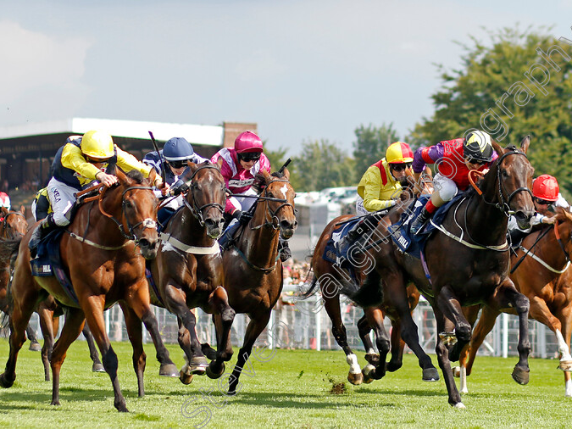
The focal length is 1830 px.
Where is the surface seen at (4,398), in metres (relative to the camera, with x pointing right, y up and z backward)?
(-2.49, -1.62, -16.25)

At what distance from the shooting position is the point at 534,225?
780 inches

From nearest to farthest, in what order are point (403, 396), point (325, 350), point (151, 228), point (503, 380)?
point (151, 228) < point (403, 396) < point (503, 380) < point (325, 350)

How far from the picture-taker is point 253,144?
1682cm

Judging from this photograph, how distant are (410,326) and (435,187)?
1.26 metres

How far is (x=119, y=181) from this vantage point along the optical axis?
1436cm

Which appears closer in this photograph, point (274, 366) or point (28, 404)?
point (28, 404)

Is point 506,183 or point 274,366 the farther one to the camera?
point 274,366

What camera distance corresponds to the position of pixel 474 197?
1516cm

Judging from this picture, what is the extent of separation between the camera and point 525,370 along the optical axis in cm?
1447

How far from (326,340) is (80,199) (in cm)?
1686

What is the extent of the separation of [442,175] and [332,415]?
3.12 metres

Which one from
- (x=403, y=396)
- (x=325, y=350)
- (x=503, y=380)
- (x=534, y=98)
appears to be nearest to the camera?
(x=403, y=396)

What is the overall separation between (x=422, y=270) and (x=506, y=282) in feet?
3.58

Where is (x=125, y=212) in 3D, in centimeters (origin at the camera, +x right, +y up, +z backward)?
(-120, 2, -1379)

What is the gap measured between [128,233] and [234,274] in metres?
2.65

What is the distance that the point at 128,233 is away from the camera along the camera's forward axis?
45.6ft

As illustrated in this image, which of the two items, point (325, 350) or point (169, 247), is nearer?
point (169, 247)

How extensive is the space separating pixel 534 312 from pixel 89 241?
583 centimetres

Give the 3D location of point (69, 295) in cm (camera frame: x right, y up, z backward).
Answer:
(-178, -67, -1515)

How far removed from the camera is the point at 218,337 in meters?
16.0

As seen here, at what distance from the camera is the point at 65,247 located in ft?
49.7

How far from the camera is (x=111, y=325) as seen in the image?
36.6 meters
